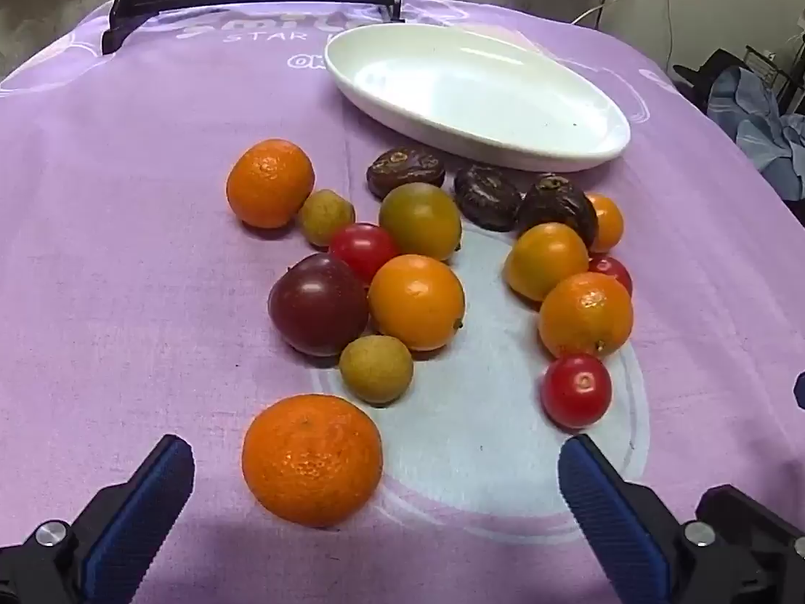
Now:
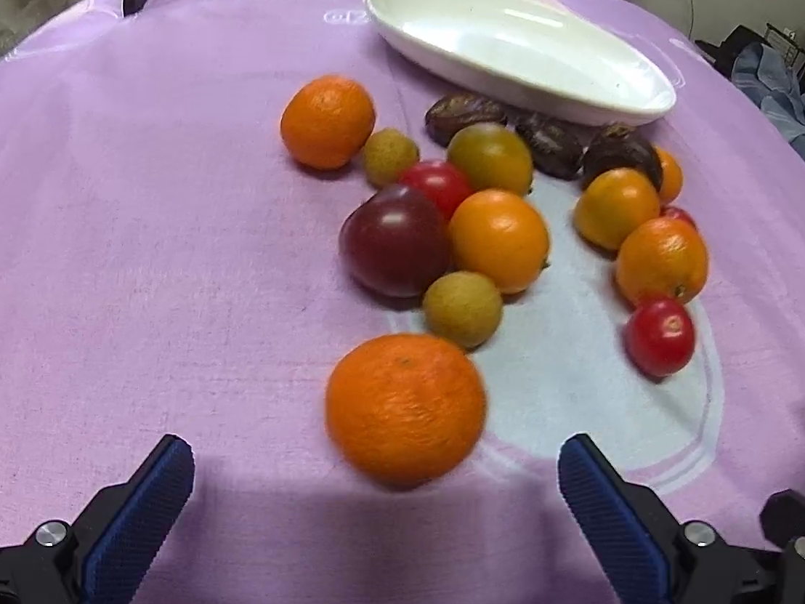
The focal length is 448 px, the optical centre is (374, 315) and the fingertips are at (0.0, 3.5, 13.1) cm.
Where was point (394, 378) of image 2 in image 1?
[292, 438]
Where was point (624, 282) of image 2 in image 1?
[545, 336]
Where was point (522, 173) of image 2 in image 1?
[448, 233]
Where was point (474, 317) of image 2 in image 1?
[379, 379]
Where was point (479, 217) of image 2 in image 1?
[395, 282]
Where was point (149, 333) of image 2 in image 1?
[105, 382]
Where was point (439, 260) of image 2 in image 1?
[356, 323]
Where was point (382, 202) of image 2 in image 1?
[305, 270]
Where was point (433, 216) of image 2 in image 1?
[349, 283]
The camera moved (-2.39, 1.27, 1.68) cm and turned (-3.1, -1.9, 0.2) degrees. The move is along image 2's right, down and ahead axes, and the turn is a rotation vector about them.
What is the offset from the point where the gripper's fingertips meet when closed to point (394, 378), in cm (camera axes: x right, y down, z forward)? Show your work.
Match in image 1: (292, 438)
Lens distortion: small
Corrected for the turn = (292, 438) rotated by (3.1, 1.9, -0.2) degrees = (309, 412)
Shift in x = 309 - 394 = -85 px
Pixels from centre = 309 - 374 = -65 px
Depth = (focal length × move right - pixels from centre × move ahead) / shift = (448 × (-2.39) - (-65) × 1.68) / (-85) = (-1070.72 - (-109.2)) / (-85) = -961.52 / (-85) = 11.3 cm
Right of the camera = (x - centre x) × depth / focal length = (394 - 374) × 11.3 / 448 = 0.5 cm
Down from the camera = (y - centre y) × depth / focal length = (378 - 315) × 11.3 / 448 = 1.6 cm
From the fingertips = (right, down, depth) - fingertips = (0.5, 1.6, 11.3) - (0.0, 3.5, 13.1) = (0.5, -1.9, -1.8) cm
Would closing now pinch that exact spot? no
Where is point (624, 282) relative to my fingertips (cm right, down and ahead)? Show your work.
Match in image 1: (545, 336)
Lens distortion: too large to triangulate
Estimated depth ≈ 16.4 cm
Right of the camera ≈ 10.3 cm
Down from the camera ≈ -1.4 cm
From the fingertips = (right, down, depth) - fingertips = (10.3, -1.4, 16.4) - (0.0, 3.5, 13.1) = (10.3, -4.9, 3.3) cm
Would closing now pinch that exact spot? no
